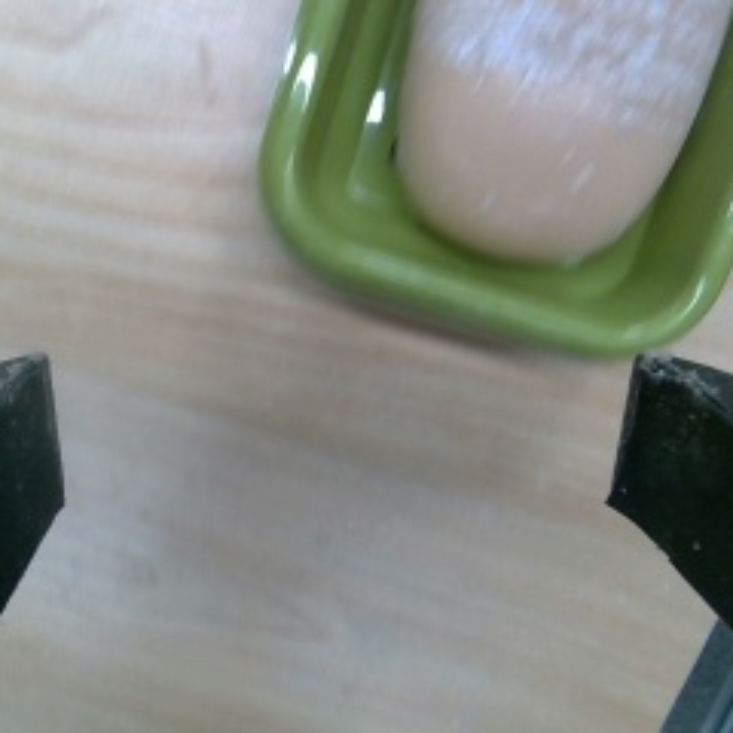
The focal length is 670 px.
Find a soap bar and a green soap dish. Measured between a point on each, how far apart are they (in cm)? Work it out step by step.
Soap bar: at (557, 83), depth ~ 11.8 cm
Green soap dish: at (615, 303), depth ~ 13.5 cm
Offset across the image ~ 4.2 cm
Depth offset = 13.5 - 11.8 = 1.7 cm
Total distance = sqrt(offset across the image**2 + depth offset**2) = sqrt(4.2**2 + 1.7**2) = 4.5 cm
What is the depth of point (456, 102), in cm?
12.0
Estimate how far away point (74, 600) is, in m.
0.179
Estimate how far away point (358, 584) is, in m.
0.177
